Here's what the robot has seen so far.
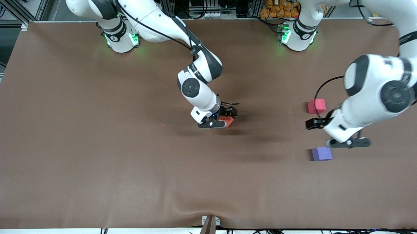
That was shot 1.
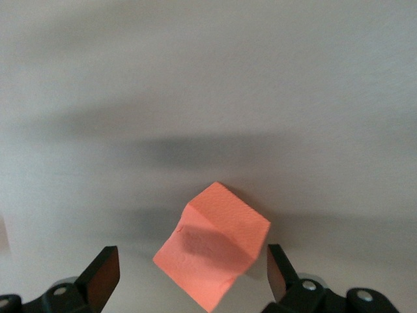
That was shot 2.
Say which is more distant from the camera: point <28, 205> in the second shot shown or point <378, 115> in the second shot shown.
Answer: point <28, 205> in the second shot shown
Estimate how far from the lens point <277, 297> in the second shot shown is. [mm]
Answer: ~126 millimetres
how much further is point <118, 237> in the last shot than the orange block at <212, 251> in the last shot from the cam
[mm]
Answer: ~97 millimetres
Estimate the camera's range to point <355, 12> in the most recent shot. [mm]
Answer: ~164 millimetres
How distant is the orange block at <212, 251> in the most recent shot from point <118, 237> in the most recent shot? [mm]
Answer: ~145 millimetres
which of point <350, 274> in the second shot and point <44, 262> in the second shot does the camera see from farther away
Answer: point <44, 262> in the second shot
